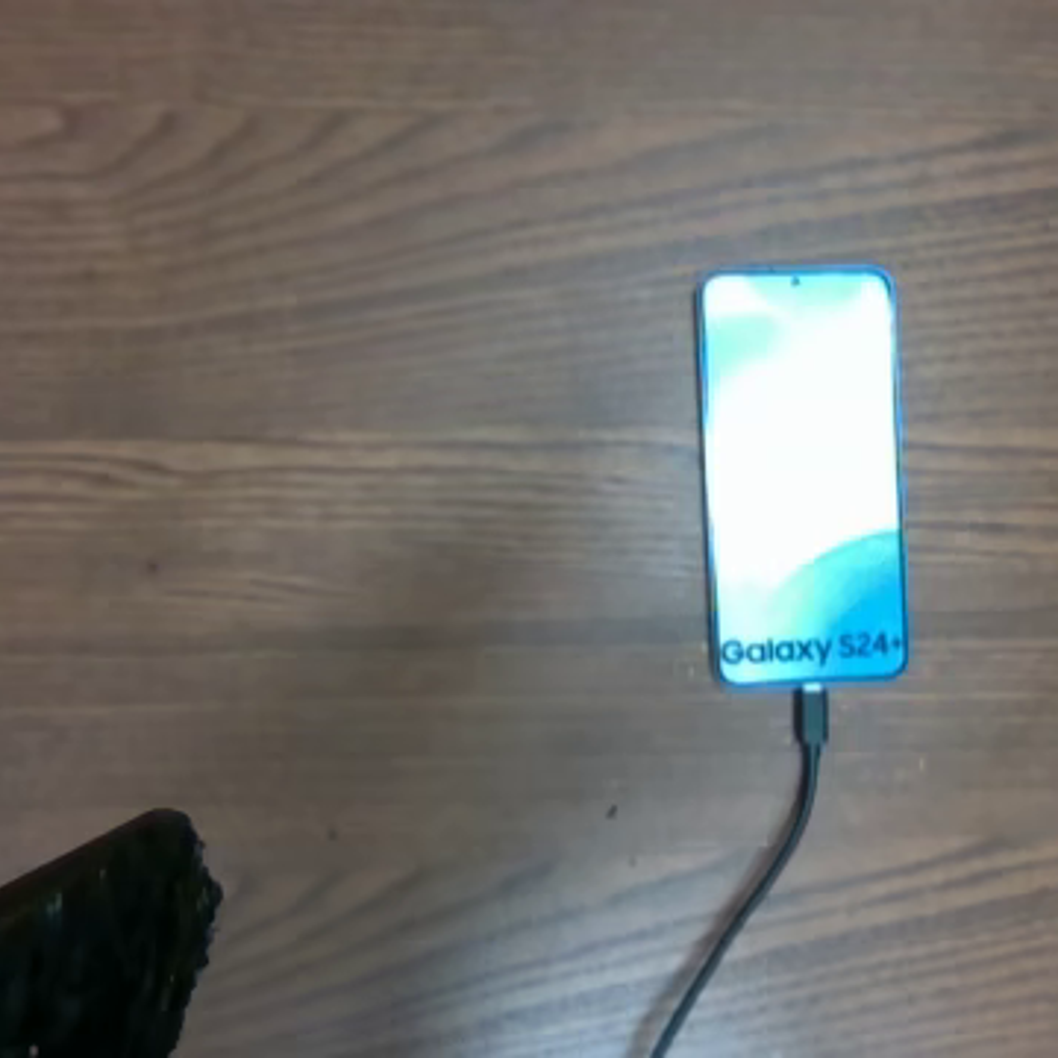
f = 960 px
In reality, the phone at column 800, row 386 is 7.3 centimeters wide.
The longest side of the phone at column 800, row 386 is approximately 15.6 centimeters.
